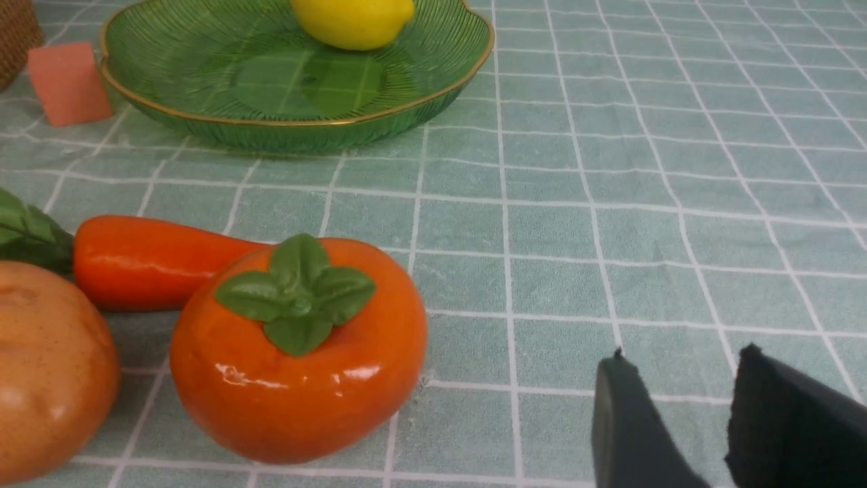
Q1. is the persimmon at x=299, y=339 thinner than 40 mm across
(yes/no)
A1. No.

